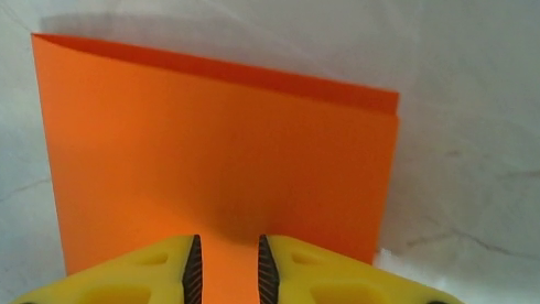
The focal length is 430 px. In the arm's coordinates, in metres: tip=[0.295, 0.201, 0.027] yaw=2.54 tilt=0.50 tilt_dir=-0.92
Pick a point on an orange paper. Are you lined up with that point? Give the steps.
Orange paper: at (170, 144)
Where the gripper would land: (258, 220)
Error right in the image ≈ -0.025 m
Error up in the image ≈ 0.015 m
Image right, in the arm's axes = (cos(yaw), sin(yaw)) = (cos(2.54), sin(2.54)) = (-0.824, 0.566)
Image up, in the arm's axes = (-sin(yaw), cos(yaw)) = (-0.566, -0.824)
Move = error right * image right + error up * image up = -0.025 * (-0.824, 0.566) + 0.015 * (-0.566, -0.824) = (0.012, -0.027) m
New position = tip + move = (0.295, 0.201) + (0.012, -0.027) = (0.307, 0.174) m
Length of the move = sqrt(0.012^2 + (-0.027)^2) = 0.030 m
Lined up (within 0.02 m)? 0.030 >= 0.02, so no
